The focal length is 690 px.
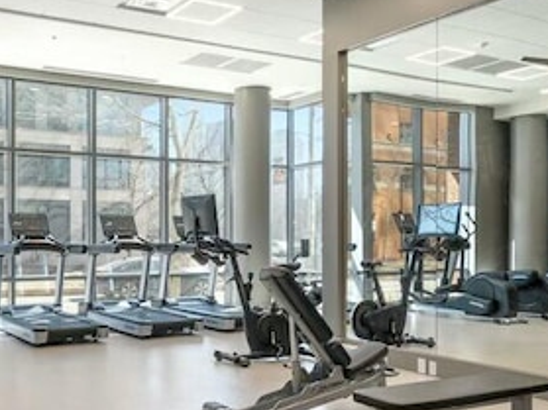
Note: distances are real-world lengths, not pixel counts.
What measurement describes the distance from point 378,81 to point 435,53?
0.73 metres

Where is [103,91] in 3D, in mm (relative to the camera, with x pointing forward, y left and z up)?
(11176, 2807, 1864)

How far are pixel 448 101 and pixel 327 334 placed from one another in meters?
5.32

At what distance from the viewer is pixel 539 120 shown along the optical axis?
8.15 m

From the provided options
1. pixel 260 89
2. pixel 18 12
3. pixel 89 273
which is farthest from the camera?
pixel 260 89

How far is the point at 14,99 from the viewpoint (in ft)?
33.6

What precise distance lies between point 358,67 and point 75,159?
5.14 meters

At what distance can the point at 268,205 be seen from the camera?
1163 cm

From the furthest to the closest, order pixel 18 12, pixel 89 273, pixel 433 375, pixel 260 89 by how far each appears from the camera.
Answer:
pixel 260 89, pixel 89 273, pixel 18 12, pixel 433 375

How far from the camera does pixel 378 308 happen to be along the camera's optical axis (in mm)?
7021

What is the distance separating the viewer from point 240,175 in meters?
11.6

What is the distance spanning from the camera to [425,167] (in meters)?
8.46

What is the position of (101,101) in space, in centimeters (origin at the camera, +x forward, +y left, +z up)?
(1116, 284, 170)

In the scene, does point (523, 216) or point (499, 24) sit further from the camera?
point (523, 216)

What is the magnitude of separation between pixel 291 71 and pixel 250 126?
1.23 meters

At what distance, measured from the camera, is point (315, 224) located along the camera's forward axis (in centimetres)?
1287

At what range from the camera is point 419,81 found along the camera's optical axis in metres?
7.91

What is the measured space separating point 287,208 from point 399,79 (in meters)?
5.75

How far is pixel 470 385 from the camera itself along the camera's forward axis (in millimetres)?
3964

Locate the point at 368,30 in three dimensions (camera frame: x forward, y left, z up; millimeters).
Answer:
(7237, -894, 1715)

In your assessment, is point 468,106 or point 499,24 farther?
point 468,106

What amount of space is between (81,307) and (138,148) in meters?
3.41

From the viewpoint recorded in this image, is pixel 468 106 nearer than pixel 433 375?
No
